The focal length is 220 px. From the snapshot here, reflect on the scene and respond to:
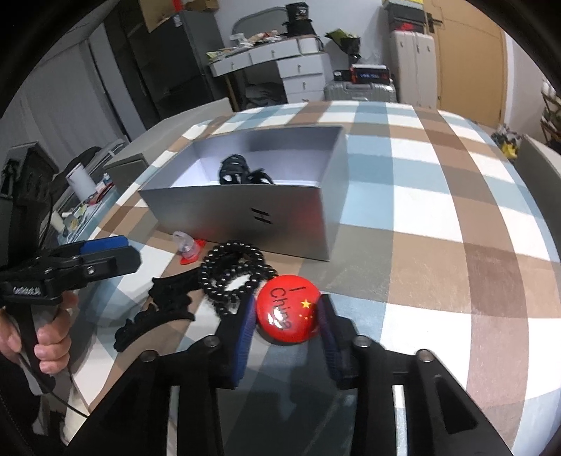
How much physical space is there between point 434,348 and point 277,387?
0.309 feet

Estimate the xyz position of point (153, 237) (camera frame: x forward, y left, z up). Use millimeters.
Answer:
(222, 158, 7)

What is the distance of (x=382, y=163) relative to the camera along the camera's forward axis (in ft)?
0.722

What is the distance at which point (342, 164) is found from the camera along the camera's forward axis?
0.159 m

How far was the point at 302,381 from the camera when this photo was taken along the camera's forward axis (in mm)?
103

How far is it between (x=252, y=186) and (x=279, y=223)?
31 mm

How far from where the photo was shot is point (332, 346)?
79mm

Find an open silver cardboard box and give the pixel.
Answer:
(245,214)

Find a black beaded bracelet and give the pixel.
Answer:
(235, 274)

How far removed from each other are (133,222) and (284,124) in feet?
1.032

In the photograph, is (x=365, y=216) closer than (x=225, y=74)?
Yes

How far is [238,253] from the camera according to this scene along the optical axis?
16.1cm

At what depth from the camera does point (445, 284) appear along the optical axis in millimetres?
117

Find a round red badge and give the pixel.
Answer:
[288,312]

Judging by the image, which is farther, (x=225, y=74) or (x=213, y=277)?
(x=225, y=74)

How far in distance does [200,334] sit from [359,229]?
0.469ft

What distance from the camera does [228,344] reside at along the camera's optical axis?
7.6cm

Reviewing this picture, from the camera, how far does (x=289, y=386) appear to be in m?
0.103

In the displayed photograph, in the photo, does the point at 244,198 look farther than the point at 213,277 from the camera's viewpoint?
No

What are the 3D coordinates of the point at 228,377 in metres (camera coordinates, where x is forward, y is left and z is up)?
(0.063, 0.020, -0.046)
